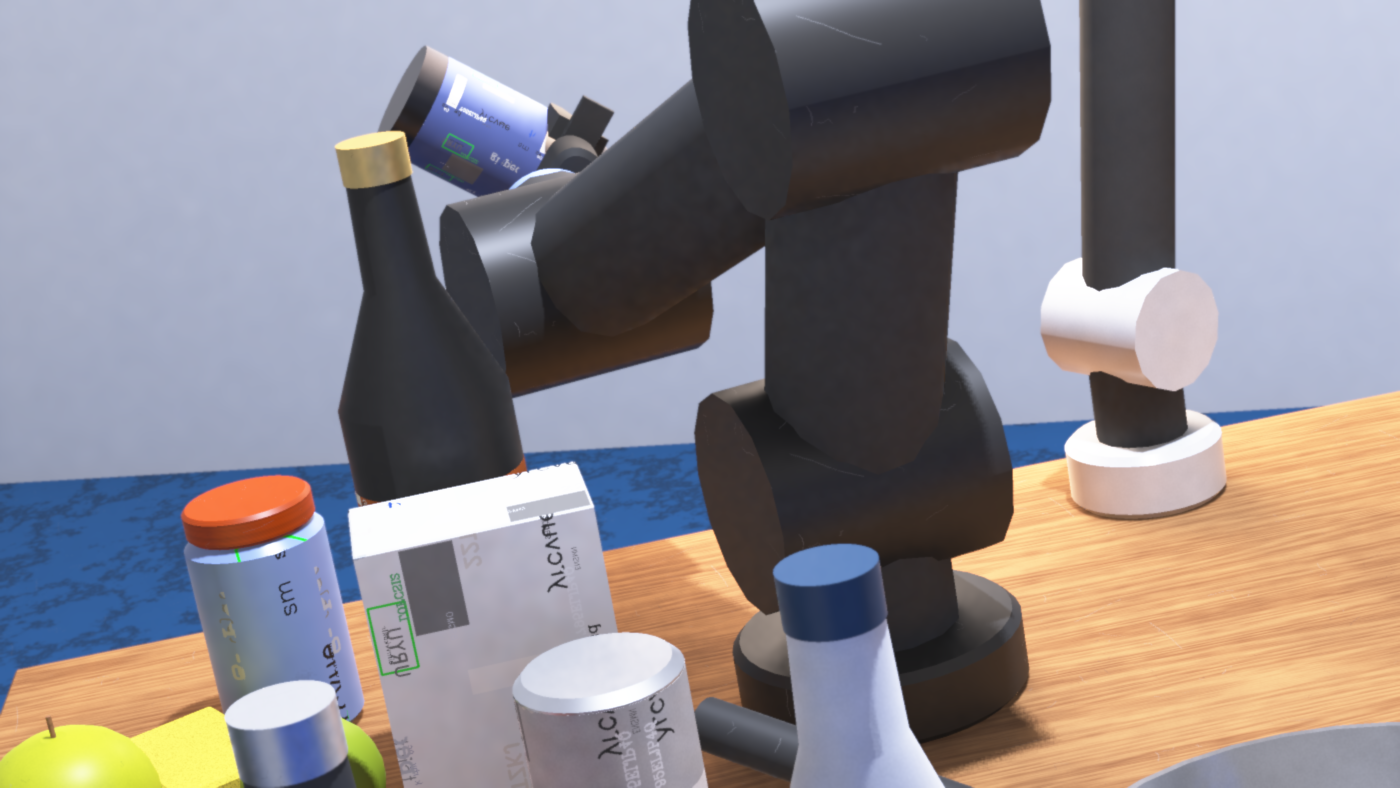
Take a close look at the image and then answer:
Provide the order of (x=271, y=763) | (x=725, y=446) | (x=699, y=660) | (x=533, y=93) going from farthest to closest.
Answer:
(x=533, y=93), (x=699, y=660), (x=725, y=446), (x=271, y=763)

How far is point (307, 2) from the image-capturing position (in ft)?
13.125

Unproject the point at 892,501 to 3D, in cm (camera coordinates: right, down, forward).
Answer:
(8.4, 4.7, 108.9)

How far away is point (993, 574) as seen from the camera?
1.281m

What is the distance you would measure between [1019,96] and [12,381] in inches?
145.55

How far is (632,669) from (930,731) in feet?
0.720

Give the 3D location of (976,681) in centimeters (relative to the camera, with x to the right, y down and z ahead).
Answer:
(12.3, 12.8, 110.9)

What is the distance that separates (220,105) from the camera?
4.110m

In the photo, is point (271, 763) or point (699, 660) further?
point (699, 660)

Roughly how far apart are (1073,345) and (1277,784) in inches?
15.93

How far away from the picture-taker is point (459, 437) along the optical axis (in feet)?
3.500

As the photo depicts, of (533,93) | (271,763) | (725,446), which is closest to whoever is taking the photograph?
(271,763)

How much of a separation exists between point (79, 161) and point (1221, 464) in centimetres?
321.5

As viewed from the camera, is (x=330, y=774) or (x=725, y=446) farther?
(x=725, y=446)

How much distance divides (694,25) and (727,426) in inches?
7.49

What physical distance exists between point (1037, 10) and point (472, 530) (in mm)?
300

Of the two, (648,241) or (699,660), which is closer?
(648,241)

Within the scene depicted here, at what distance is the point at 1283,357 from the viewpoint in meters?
3.718

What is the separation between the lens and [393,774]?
117.1cm

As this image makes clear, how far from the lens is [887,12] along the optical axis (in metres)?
0.950

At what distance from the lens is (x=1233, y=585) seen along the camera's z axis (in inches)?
47.90

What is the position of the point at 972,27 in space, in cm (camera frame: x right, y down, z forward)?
(10.5, -14.1, 95.9)

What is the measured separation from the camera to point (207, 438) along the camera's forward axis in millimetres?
4335
